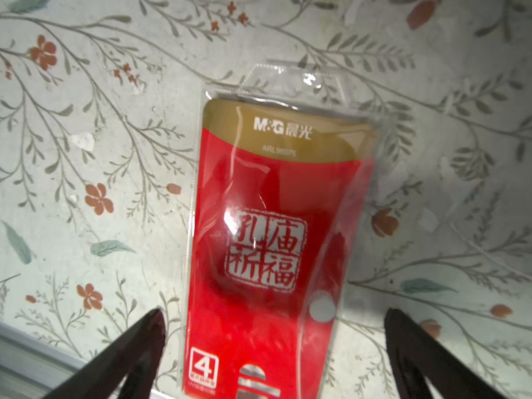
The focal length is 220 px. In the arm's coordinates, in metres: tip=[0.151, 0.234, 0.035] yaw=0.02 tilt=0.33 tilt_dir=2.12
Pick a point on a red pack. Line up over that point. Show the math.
Red pack: pixel (280, 242)
Going straight down, the gripper lands at: (279, 299)
Gap right in the picture: about 0.001 m
Gap up in the picture: about 0.028 m
Picture right, in the arm's axes = (cos(yaw), sin(yaw)) = (cos(0.02), sin(0.02)) = (1.000, 0.020)
Picture up, in the arm's axes = (-sin(yaw), cos(yaw)) = (-0.020, 1.000)
Move = gap right * picture right + gap up * picture up = 0.001 * (1.000, 0.020) + 0.028 * (-0.020, 1.000) = (0.000, 0.028) m
Goal = tip + move = (0.151, 0.234) + (0.000, 0.028) = (0.151, 0.262) m
Length of the move = sqrt(0.000^2 + 0.028^2) = 0.028 m
Lined up before moving (within 0.02 m)? 0.028 >= 0.02, so no
